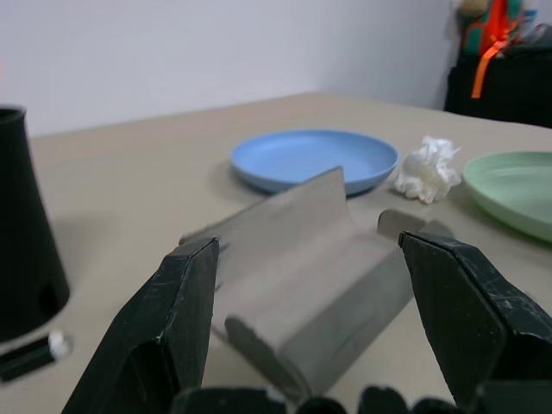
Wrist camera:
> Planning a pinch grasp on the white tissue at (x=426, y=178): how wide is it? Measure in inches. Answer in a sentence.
A gripper closing on the white tissue at (x=426, y=178) needs an opening of about 2.4 inches.
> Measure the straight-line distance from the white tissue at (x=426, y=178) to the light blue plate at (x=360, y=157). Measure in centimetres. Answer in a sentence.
The distance of the white tissue at (x=426, y=178) from the light blue plate at (x=360, y=157) is about 11.4 centimetres.
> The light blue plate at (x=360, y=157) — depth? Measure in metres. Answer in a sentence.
The light blue plate at (x=360, y=157) lies at roughly 0.418 metres from the camera.
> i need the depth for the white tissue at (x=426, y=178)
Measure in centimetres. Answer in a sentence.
The white tissue at (x=426, y=178) is at a depth of 31.6 centimetres.
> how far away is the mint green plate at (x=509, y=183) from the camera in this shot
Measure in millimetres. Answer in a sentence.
From the viewpoint of this photo, the mint green plate at (x=509, y=183) is 354 millimetres away.
